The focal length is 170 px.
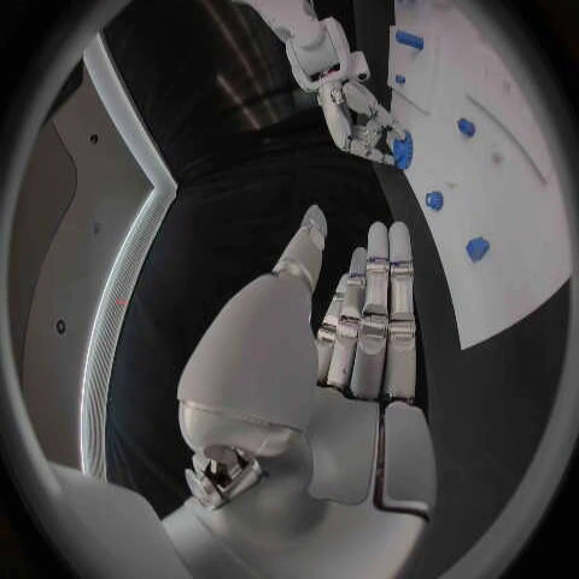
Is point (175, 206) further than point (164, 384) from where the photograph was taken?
Yes

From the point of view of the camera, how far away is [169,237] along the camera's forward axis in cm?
110.2

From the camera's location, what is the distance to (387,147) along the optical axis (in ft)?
0.98

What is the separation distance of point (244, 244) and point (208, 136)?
1.01 metres

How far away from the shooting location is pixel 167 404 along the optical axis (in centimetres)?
59.9

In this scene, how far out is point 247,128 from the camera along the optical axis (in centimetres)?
110.9

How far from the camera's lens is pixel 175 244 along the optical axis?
104.1cm

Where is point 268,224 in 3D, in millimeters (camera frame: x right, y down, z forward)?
(-133, -296, 908)

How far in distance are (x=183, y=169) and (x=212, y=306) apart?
1.34 meters

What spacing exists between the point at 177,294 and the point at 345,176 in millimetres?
1220

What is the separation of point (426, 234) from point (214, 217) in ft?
3.94

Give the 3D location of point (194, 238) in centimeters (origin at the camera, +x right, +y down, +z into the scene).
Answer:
(-68.3, -28.7, 101.4)

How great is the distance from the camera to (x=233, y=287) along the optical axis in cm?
78.4

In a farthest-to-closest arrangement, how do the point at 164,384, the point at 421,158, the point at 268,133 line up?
the point at 268,133
the point at 164,384
the point at 421,158

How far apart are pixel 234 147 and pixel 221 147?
0.12 metres

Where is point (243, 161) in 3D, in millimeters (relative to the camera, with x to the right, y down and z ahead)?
(-454, -960, 1315)

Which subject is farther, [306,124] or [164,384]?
[306,124]

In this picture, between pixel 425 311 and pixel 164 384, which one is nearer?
pixel 425 311

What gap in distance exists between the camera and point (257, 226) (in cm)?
92.2

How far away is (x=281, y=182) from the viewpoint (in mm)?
1051

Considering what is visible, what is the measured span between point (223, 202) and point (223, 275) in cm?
56.8

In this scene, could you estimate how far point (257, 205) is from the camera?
1003 mm

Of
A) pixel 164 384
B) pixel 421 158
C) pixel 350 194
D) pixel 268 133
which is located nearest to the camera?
pixel 421 158
